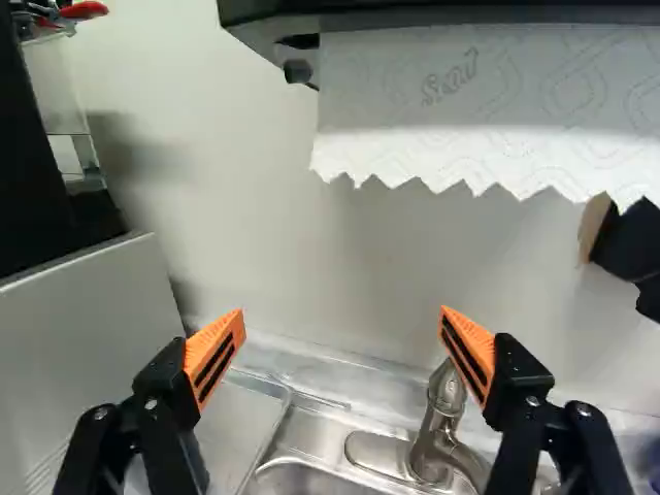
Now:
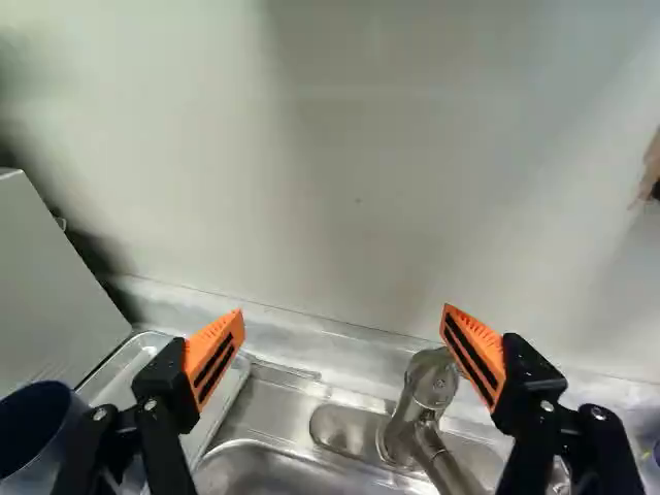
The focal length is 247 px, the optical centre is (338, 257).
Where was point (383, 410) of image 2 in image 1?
[406, 438]
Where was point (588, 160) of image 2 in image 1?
[540, 240]
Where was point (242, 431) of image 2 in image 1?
[287, 451]
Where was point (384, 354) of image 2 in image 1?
[406, 386]
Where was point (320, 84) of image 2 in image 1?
[368, 192]
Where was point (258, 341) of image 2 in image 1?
[298, 373]
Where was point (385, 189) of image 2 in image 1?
[408, 254]
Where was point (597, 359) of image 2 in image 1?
[584, 391]
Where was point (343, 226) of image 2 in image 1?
[377, 278]
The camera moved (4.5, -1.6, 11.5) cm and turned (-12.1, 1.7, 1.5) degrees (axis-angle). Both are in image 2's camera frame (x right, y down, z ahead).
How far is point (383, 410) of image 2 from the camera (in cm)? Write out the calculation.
In image 1: (406, 438)
Lens distortion: small
Corrected for the turn = (406, 438) rotated by (12.1, -1.7, -1.5) degrees = (394, 365)
Shift in y = 365 - 410 = -45 px
Pixels from centre = 365 - 257 = 108 px
Depth = (focal length * move down - pixels from centre * move ahead) / shift = (247 * (-1.6) - 108 * 11.5) / (-45) = (-395.2 - 1242) / (-45) = -1637.2 / (-45) = 36.4 cm
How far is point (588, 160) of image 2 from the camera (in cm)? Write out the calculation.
In image 1: (540, 240)
Lens distortion: too large to triangulate
Depth by eye: about 19.7 cm
